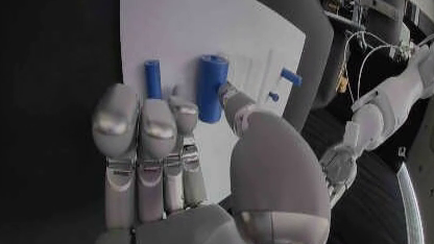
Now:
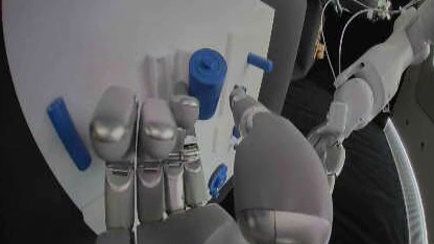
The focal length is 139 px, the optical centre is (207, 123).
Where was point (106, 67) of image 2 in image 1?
[191, 41]
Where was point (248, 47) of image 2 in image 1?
[283, 62]
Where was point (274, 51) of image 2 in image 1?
[303, 70]
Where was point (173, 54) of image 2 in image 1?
[234, 50]
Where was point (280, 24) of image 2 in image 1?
[308, 48]
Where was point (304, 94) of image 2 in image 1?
[323, 124]
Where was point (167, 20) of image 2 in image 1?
[234, 24]
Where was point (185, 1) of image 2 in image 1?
[247, 14]
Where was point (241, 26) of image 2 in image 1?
[280, 43]
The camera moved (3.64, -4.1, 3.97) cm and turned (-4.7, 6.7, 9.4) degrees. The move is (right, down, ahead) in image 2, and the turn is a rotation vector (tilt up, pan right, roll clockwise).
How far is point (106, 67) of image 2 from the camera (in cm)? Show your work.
Match in image 1: (191, 41)
Lens distortion: too large to triangulate
Depth ≈ 9.3 cm
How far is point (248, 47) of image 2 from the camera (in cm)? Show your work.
Match in image 1: (283, 62)
Lens distortion: too large to triangulate
Depth ≈ 22.2 cm
